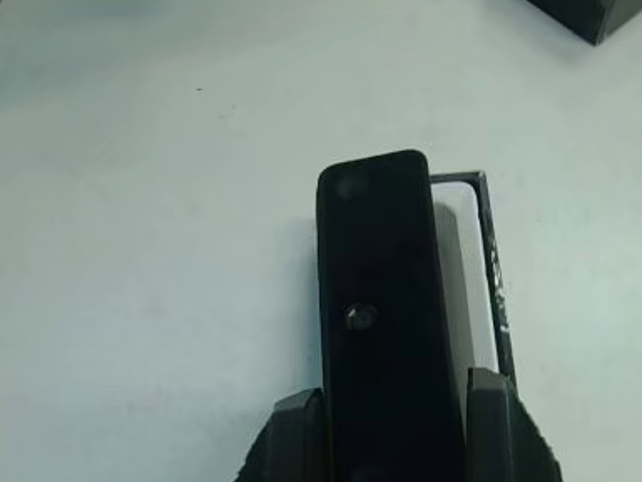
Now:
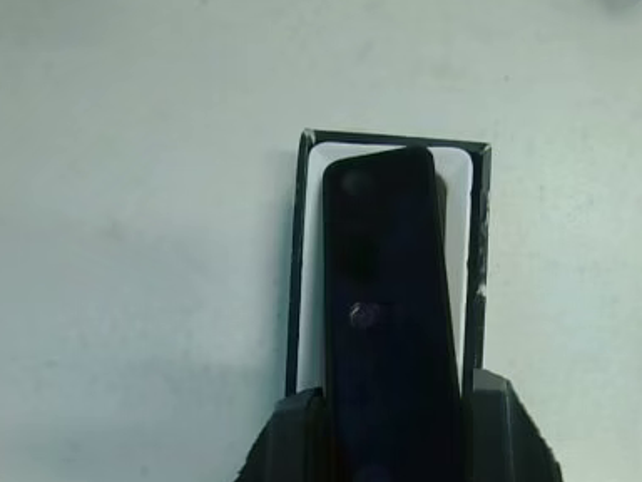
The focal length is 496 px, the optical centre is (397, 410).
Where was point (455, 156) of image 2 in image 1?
[458, 189]
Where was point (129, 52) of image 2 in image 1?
[162, 166]
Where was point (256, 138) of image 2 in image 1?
[274, 213]
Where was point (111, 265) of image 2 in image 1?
[152, 337]
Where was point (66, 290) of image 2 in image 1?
[113, 365]
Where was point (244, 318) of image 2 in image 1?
[276, 366]
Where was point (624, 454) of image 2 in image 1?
out of view
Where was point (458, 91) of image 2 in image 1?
[446, 147]
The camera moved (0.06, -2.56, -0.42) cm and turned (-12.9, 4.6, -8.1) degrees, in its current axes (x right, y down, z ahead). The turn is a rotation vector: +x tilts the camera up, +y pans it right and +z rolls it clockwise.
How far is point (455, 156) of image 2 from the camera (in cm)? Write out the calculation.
Same point in image 1: (458, 189)
Lens distortion: small
With the camera's turn undone = (458, 189) rotated by (12.9, -4.6, 8.1) degrees = (466, 51)
Shift in y = 51 - 156 = -105 px
Pixels from centre = 51 - 410 = -359 px
Depth = (focal length × move down - pixels from centre × move ahead) / shift = (496 × (-2.56) - (-359) × (-0.42)) / (-105) = (-1269.76 - 150.78) / (-105) = -1420.54 / (-105) = 13.5 cm
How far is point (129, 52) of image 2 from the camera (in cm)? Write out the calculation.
Same point in image 1: (162, 166)
Lens distortion: small
With the camera's turn undone = (162, 166) rotated by (12.9, -4.6, 8.1) degrees = (120, -52)
Shift in y = -52 - 52 = -104 px
Pixels from centre = -52 - 410 = -462 px
Depth = (focal length × move down - pixels from centre × move ahead) / shift = (496 × (-2.56) - (-462) × (-0.42)) / (-104) = (-1269.76 - 194.04) / (-104) = -1463.8 / (-104) = 14.1 cm
